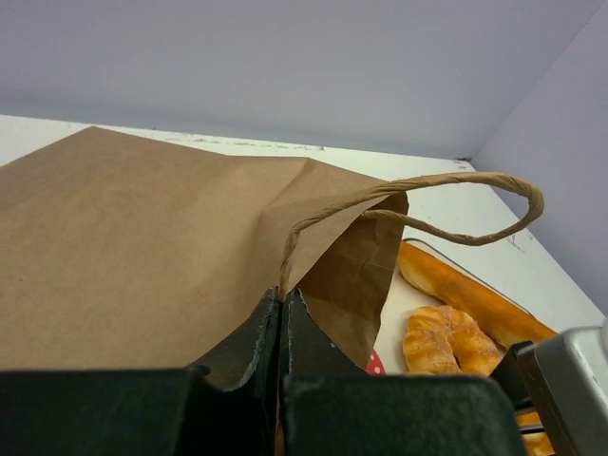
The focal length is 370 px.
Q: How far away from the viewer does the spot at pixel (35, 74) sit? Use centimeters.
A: 47.7
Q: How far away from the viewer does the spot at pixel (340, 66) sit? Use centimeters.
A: 63.2
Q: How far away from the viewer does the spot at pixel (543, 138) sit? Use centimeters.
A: 82.8
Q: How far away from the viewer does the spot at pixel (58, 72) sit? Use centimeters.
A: 48.5
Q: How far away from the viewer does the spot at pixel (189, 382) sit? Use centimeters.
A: 3.3
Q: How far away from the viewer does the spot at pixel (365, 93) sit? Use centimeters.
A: 69.5
